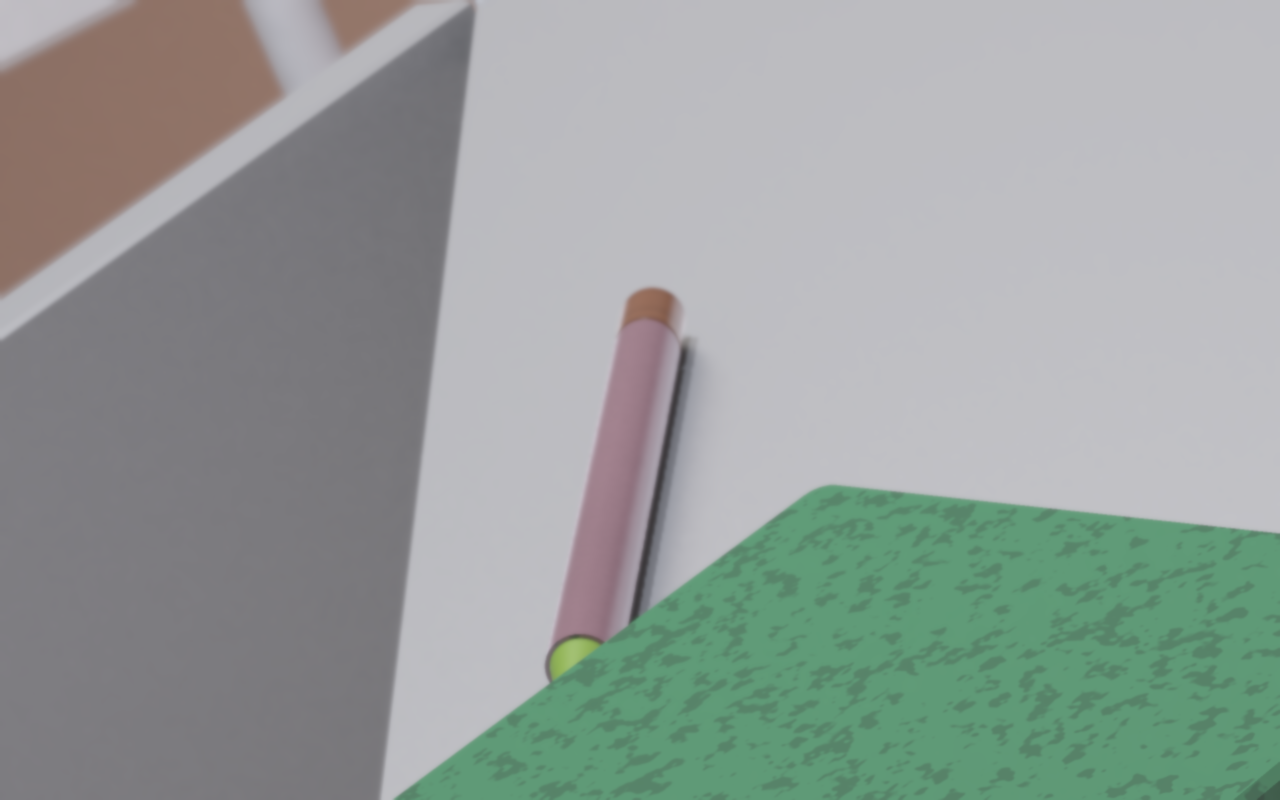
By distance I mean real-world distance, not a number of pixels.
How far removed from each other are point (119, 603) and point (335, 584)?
46mm

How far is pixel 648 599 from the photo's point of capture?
686 mm

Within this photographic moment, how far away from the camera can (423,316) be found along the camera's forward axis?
0.95 m

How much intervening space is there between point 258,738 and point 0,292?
3.25 meters

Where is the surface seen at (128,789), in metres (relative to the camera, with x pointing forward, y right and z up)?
(0.905, -0.084, -0.064)

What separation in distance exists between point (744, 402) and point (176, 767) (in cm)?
20.8

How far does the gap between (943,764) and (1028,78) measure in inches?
10.52

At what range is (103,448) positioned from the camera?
901 millimetres

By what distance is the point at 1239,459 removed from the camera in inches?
25.80

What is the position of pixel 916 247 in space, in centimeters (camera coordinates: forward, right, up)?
(76.1, 3.8, 2.1)

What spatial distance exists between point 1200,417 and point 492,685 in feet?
0.30

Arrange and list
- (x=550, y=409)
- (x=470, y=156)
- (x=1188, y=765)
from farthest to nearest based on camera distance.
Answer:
(x=470, y=156) > (x=550, y=409) > (x=1188, y=765)

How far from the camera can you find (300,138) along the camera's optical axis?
93.0 centimetres

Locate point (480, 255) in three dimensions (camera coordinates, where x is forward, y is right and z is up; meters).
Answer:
(0.830, -0.024, 0.022)

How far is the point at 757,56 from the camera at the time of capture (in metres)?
0.86

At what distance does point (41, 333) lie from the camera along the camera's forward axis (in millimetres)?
893

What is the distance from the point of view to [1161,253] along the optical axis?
0.72m

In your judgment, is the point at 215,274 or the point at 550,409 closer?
the point at 550,409

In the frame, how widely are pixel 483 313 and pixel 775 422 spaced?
93 mm

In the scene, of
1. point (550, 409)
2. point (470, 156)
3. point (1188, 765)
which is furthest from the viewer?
point (470, 156)

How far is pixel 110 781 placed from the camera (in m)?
0.90

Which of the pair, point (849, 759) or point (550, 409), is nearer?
point (849, 759)

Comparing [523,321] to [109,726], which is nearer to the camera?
[523,321]
